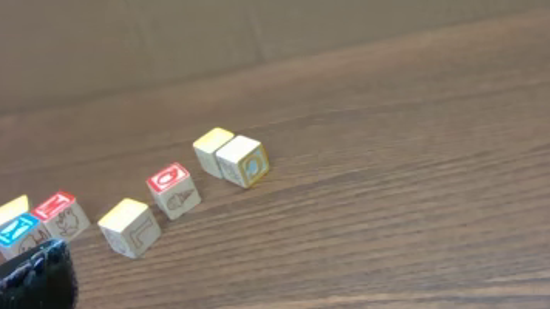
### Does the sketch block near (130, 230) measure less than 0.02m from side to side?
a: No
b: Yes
a

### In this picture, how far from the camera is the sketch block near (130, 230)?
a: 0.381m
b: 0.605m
a

